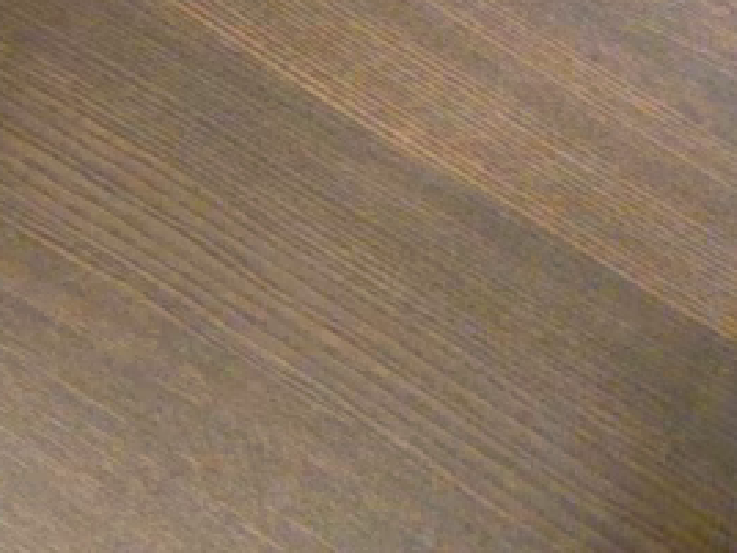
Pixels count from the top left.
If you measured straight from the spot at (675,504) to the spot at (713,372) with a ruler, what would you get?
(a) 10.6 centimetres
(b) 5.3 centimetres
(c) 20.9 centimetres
b

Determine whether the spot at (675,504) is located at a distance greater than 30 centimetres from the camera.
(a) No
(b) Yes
b

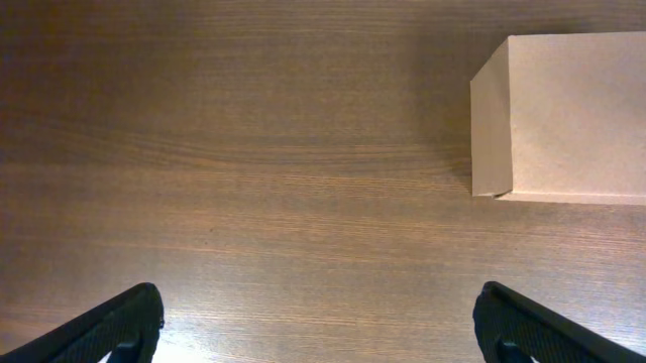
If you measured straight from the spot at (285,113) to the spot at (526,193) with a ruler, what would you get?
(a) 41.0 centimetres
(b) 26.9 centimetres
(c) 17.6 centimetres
b

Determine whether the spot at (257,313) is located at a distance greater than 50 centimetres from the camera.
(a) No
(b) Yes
a

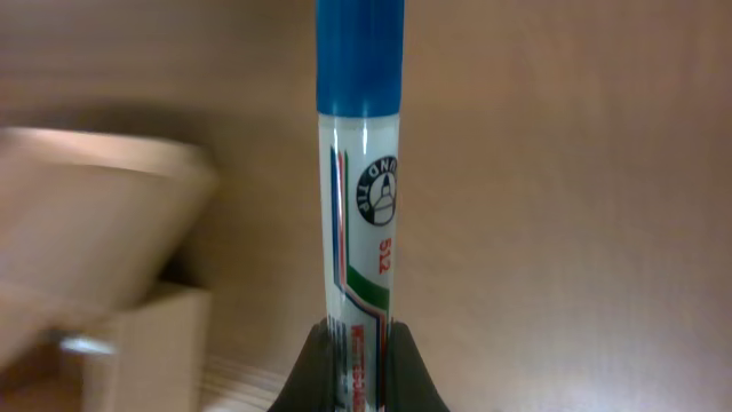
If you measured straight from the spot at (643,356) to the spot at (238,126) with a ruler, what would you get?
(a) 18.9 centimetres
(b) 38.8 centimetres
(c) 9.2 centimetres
b

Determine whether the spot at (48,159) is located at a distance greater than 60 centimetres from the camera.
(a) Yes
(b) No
b

